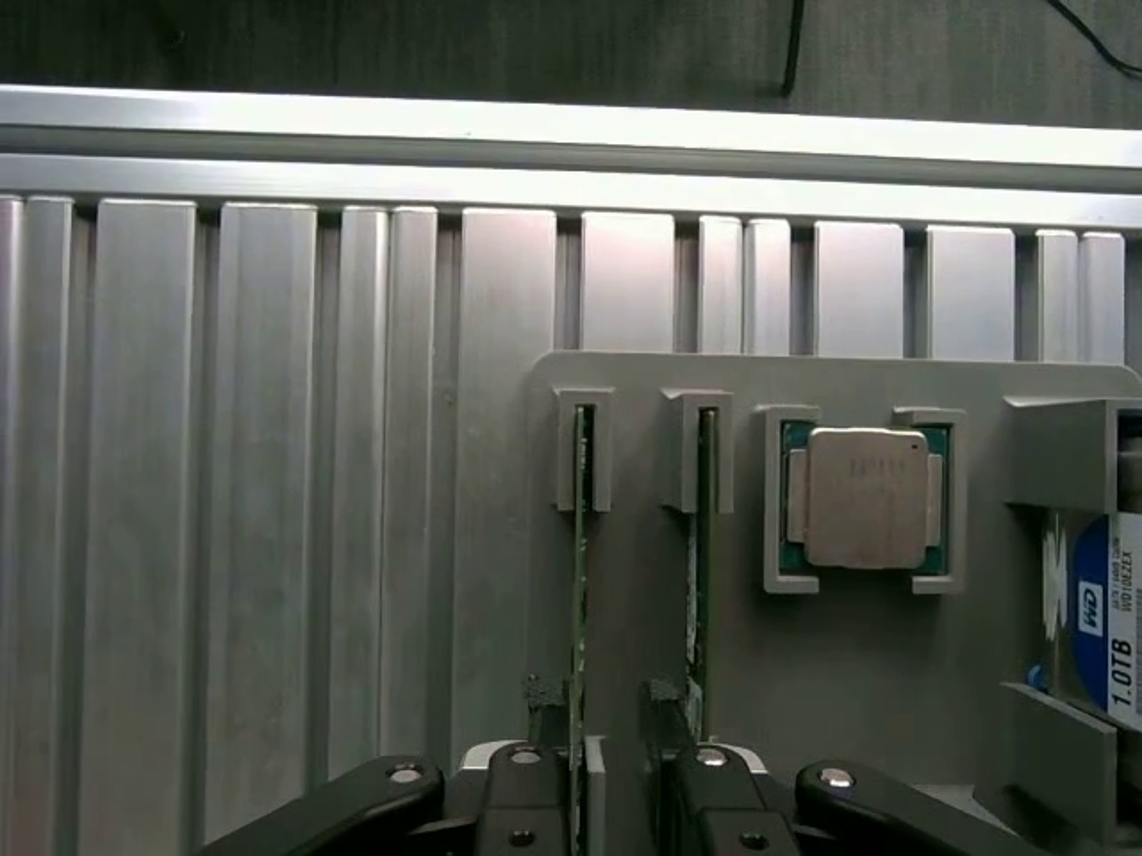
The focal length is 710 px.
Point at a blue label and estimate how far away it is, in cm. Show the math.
Pixel: (1092, 548)
Edge pixels: (1086, 688), (1090, 524)
Span in pixels = √((1090 - 1086)² + (688 - 524)²) = 164 px
Real span ≈ 4.9 cm
Depth = focal length × real span / span in pixels = 710 × 4.9 / 164 = 21.2 cm
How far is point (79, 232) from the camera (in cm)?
23.1
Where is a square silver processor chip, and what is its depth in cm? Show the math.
Pixel: (866, 485)
Edge pixels: (787, 498), (939, 498)
Span in pixels = 939 - 787 = 152 px
Real span ≈ 4.8 cm
Depth = focal length × real span / span in pixels = 710 × 4.8 / 152 = 22.4 cm
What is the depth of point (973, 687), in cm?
23.1
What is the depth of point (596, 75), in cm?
109.3
